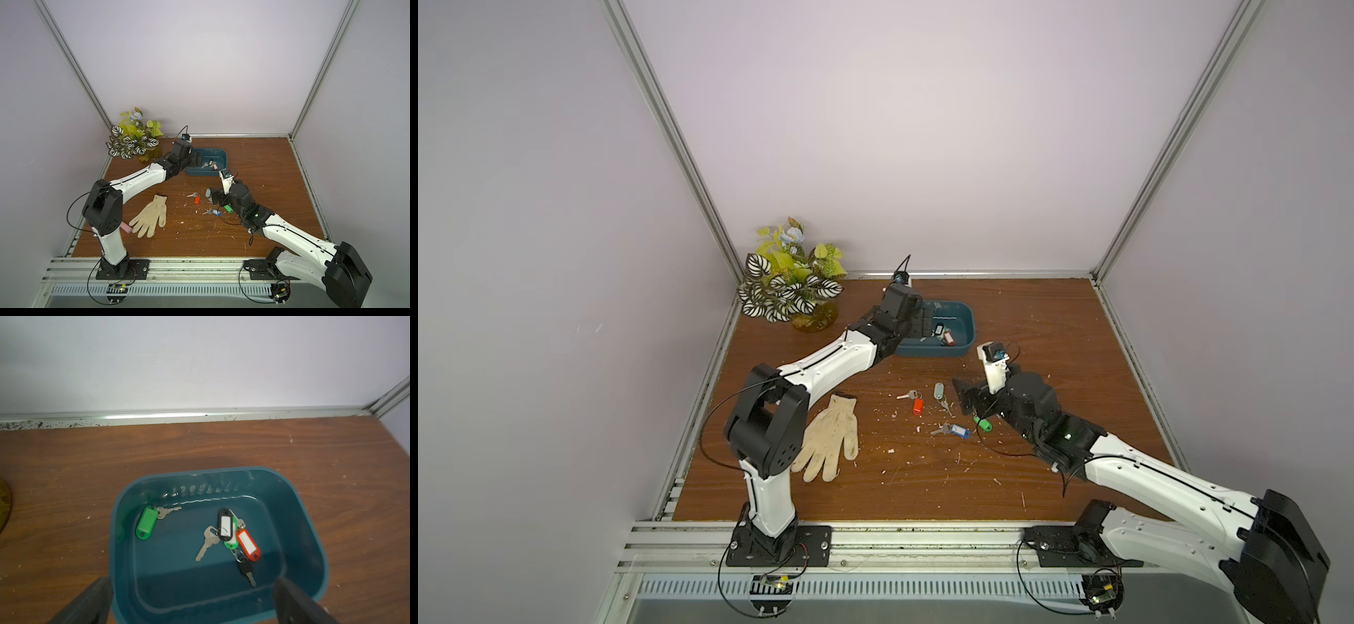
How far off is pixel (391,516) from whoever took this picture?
about 37.4 centimetres
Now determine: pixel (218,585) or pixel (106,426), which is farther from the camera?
pixel (106,426)
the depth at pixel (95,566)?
about 20.7 centimetres
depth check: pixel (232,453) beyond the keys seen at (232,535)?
yes
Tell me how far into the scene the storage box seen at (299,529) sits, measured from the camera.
about 25.4 centimetres
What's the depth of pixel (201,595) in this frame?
about 21.8 centimetres
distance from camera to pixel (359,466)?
about 42.9 centimetres
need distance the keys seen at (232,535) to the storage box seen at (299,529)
about 9.3 centimetres
